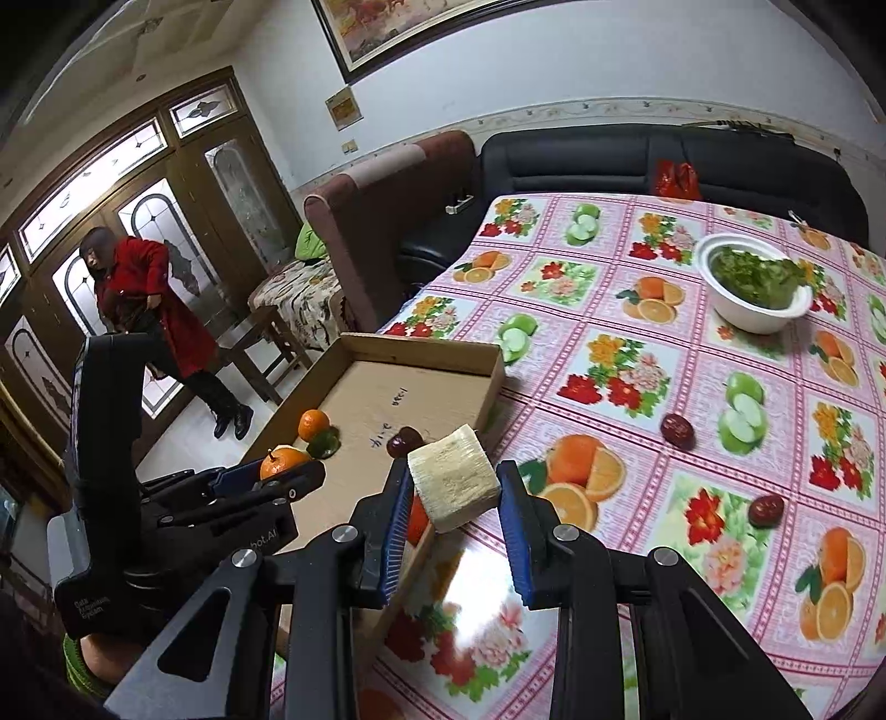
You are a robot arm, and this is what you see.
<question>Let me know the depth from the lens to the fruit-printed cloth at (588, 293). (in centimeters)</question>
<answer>37.8 centimeters</answer>
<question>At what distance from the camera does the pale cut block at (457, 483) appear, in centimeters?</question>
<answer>11.3 centimeters</answer>
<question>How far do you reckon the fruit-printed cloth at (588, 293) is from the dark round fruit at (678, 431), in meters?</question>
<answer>0.217 meters</answer>
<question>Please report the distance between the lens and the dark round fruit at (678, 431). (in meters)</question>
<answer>0.213 meters</answer>
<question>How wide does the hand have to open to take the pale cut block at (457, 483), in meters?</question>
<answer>0.027 meters</answer>
